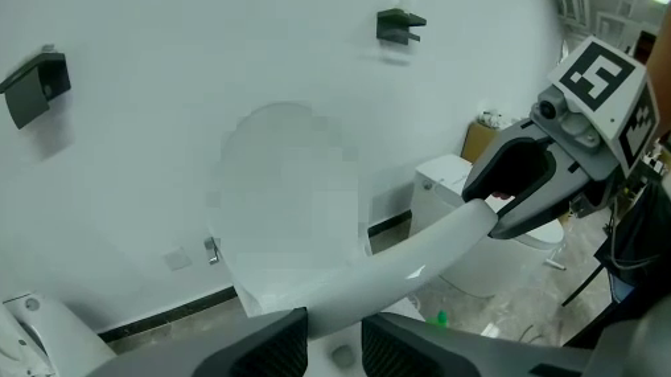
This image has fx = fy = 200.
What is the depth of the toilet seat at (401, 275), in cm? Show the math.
True size ≈ 2.8 cm
Opposite edges: (388, 250), (410, 291)
Size in the image = √((410 - 388)² + (291 - 250)²) = 47 px
Distance from the camera = focal length · true size / size in the image = 200 · 2.8 / 47 = 11.9 cm
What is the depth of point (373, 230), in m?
1.17
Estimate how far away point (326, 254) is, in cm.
50.1
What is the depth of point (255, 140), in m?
0.33
